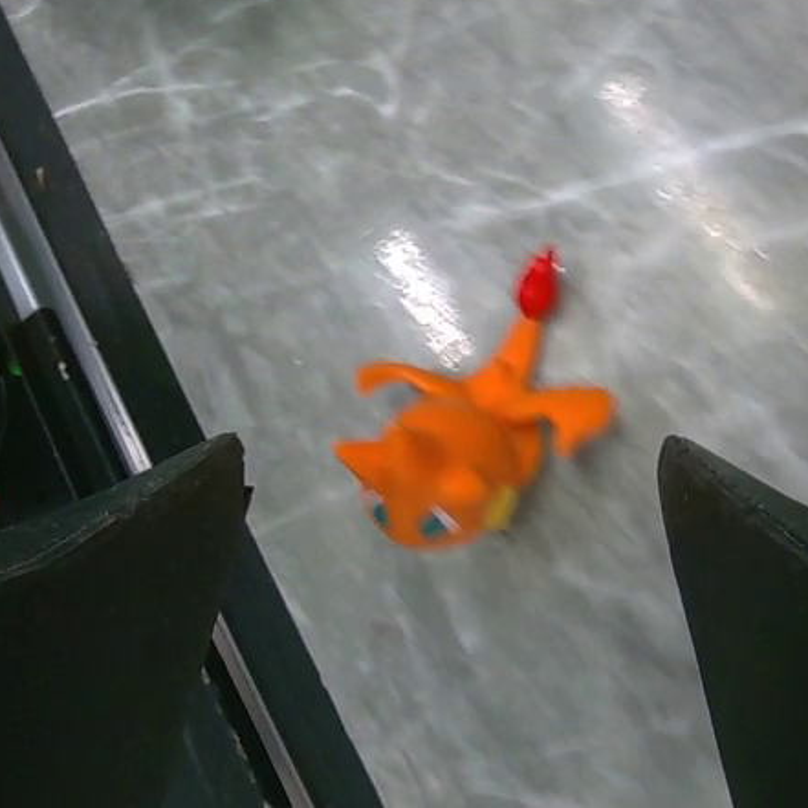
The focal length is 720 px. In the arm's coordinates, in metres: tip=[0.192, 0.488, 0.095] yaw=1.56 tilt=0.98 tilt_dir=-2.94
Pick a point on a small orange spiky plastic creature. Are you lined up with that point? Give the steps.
Small orange spiky plastic creature: at (451, 464)
Spot straight below the gripper: (498, 447)
Gap right in the image ≈ -0.008 m
Gap up in the image ≈ -0.003 m
Image right, in the arm's axes = (cos(yaw), sin(yaw)) = (cos(1.56), sin(1.56)) = (0.011, 1.000)
Image up, in the arm's axes = (-sin(yaw), cos(yaw)) = (-1.000, 0.011)
Move = gap right × image right + gap up × image up = -0.008 × (0.011, 1.000) + (-0.003) × (-1.000, 0.011) = (0.003, -0.008) m
New position = tip + move = (0.192, 0.488) + (0.003, -0.008) = (0.195, 0.480) m
Length of the move = √(0.003² + (-0.008)²) = 0.009 m
Lined up (within 0.02 m)? 0.009 < 0.02, so yes
